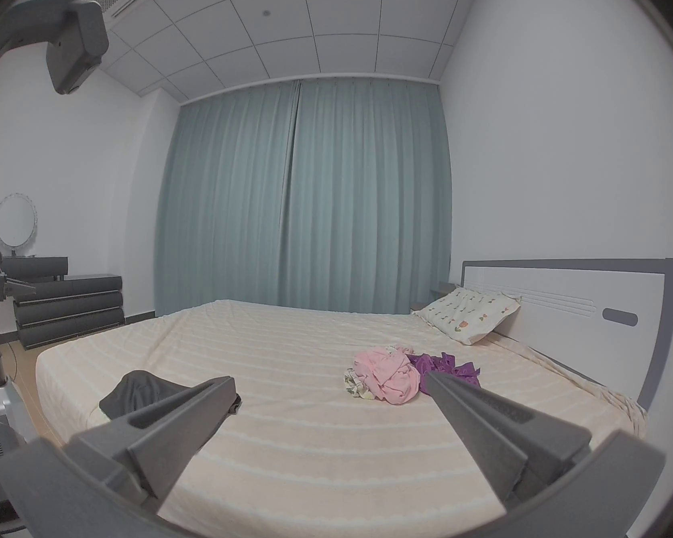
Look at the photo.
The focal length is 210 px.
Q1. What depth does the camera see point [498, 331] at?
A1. 1.01 m

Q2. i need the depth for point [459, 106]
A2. 1.50 m

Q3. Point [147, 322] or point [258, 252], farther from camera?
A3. Point [258, 252]

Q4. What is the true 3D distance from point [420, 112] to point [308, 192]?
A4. 1.51 m

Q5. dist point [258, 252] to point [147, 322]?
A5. 1.25 m

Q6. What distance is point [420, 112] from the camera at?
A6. 1.84 m

